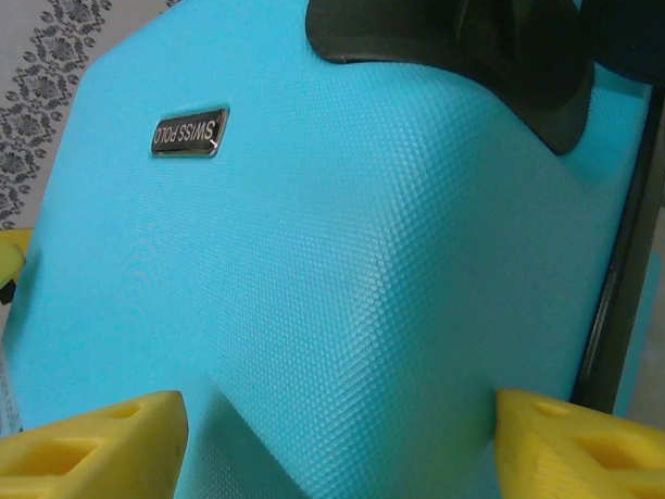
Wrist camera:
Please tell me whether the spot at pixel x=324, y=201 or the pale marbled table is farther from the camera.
not in view
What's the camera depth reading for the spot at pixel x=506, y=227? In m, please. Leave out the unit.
0.090
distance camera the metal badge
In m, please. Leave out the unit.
0.141
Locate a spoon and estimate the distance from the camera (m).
no spoon in view
